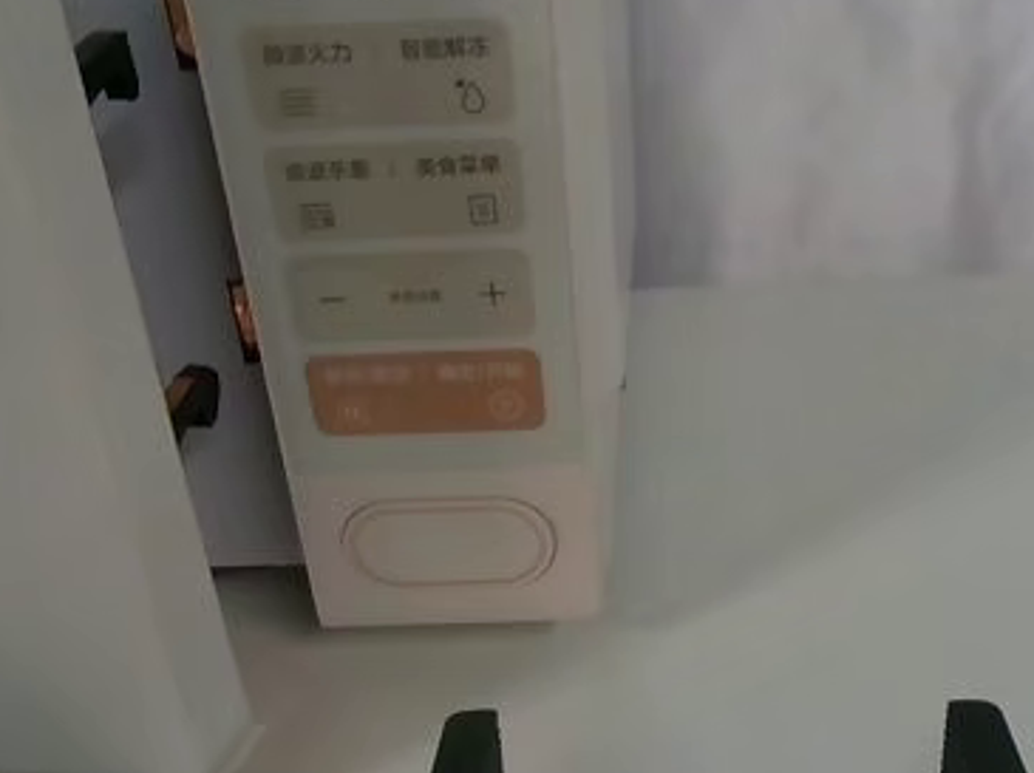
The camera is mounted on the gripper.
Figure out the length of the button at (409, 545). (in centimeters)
5.6
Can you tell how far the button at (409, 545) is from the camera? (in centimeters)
30.0
